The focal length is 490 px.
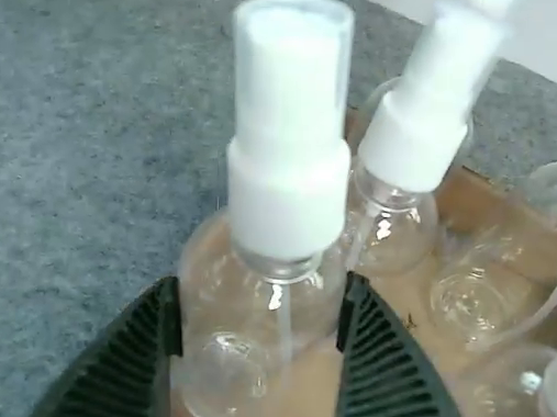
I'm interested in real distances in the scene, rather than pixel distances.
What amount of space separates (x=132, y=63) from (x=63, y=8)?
6.6cm

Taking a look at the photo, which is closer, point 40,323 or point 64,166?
point 40,323

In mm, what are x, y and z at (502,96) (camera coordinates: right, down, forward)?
(141, -71, 312)

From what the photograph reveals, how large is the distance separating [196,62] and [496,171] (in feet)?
0.61

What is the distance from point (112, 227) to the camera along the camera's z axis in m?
0.23

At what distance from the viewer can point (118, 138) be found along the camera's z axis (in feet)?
0.85

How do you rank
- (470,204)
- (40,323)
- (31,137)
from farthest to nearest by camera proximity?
1. (31,137)
2. (470,204)
3. (40,323)

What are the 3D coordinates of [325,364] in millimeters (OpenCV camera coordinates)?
(20, 65, 208)

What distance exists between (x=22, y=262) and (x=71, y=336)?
4.2 cm

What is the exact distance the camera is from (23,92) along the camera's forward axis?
0.882ft

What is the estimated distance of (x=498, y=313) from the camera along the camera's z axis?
228mm

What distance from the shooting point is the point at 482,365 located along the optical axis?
21.2 cm

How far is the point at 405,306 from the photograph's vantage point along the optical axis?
8.90 inches

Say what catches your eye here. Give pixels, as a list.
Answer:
- bottle (242,340)

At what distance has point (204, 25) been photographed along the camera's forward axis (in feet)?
1.04

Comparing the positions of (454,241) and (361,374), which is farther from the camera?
(454,241)

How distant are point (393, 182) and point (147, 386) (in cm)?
7.8

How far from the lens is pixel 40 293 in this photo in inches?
8.29
